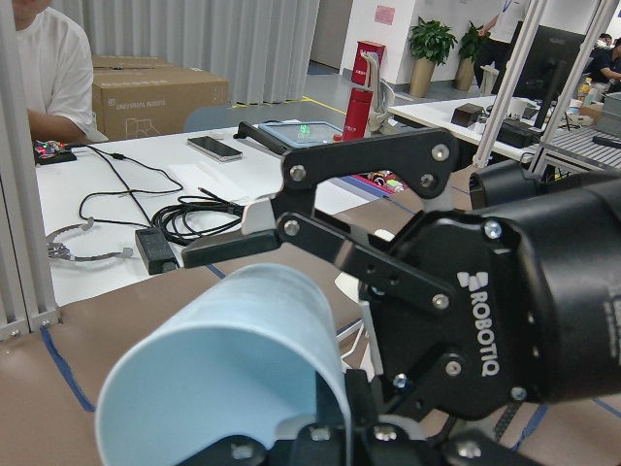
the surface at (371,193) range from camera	1.183 m.
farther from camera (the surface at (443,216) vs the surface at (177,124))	The surface at (177,124).
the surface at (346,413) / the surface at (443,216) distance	0.077 m.
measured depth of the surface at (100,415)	0.134 m.
